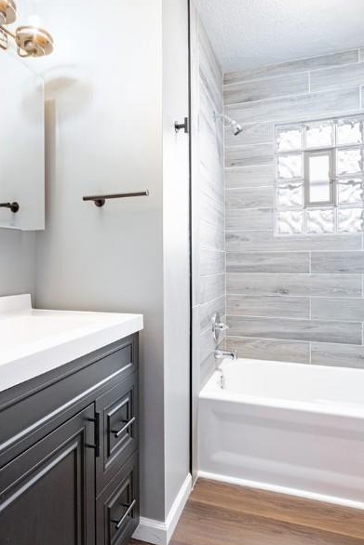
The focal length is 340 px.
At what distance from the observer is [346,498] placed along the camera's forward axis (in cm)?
172

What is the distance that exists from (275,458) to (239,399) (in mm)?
341

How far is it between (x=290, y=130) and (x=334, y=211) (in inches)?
27.4

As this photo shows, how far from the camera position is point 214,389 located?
6.78 ft

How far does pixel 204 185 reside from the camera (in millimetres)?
2044

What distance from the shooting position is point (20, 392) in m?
0.80

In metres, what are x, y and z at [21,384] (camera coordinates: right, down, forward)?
(-0.37, 0.26, 0.80)

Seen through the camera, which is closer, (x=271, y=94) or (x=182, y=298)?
(x=182, y=298)

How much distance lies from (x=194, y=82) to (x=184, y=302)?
1.20 metres

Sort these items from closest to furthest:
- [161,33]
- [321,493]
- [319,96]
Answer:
[161,33] < [321,493] < [319,96]

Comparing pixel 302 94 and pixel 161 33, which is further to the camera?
pixel 302 94

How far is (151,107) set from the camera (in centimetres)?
140

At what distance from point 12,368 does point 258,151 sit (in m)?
2.32

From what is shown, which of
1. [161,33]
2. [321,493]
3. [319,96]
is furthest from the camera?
[319,96]

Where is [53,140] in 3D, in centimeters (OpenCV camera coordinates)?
(-61, -63, 160)

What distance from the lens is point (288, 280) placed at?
2.52 metres

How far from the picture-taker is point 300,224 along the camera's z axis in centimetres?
252

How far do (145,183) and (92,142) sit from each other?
34 centimetres

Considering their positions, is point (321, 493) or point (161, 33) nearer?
point (161, 33)

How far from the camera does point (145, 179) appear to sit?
1.41 meters

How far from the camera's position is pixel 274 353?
256 cm

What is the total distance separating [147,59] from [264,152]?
138 centimetres

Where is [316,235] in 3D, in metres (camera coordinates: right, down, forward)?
(0.98, -0.27, 2.45)
